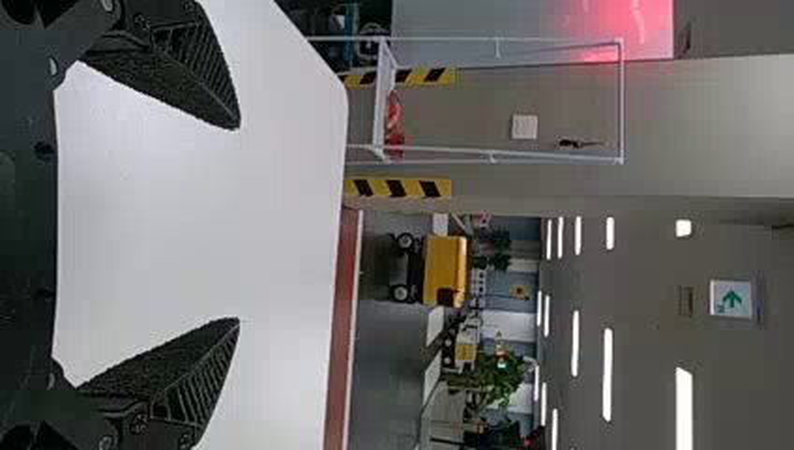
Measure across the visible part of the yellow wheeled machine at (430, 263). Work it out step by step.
Real span ≈ 71.3 cm
Edge pixels: (427, 304), (433, 235)
Apparent span = sqrt((433 - 427)^2 + (304 - 235)^2) = 69 px
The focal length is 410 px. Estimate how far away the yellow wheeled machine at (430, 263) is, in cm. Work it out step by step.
Depth = focal length * real span / apparent span = 410 * 71.3 / 69 = 423.7 cm
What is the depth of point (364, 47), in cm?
244.7
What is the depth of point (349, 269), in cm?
300.1
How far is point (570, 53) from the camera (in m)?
2.131
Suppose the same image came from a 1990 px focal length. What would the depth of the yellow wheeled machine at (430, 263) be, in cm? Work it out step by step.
Depth = focal length * real span / apparent span = 1990 * 71.3 / 69 = 2056.3 cm
